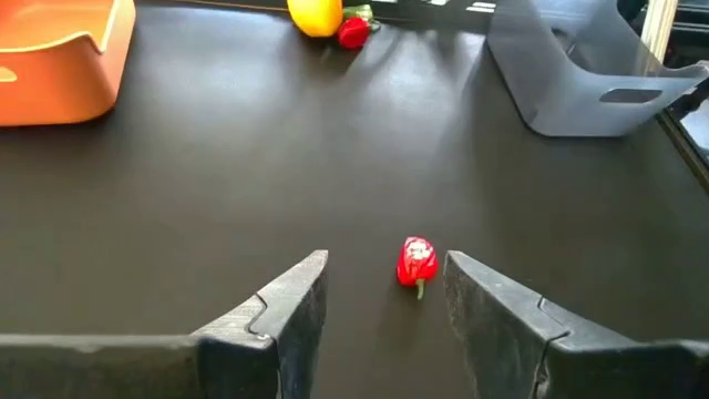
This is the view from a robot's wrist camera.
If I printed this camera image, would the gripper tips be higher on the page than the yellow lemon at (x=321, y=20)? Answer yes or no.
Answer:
no
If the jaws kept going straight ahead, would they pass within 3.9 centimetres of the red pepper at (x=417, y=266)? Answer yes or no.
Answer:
no
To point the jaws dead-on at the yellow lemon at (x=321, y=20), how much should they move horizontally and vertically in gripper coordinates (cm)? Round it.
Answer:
5 centimetres to the left and 11 centimetres up
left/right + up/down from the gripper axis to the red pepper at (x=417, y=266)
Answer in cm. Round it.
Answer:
3 centimetres to the right and 7 centimetres down
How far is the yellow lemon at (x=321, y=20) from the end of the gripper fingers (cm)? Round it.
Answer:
~35 centimetres
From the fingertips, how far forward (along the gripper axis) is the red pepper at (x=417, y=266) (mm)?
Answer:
~119 millimetres
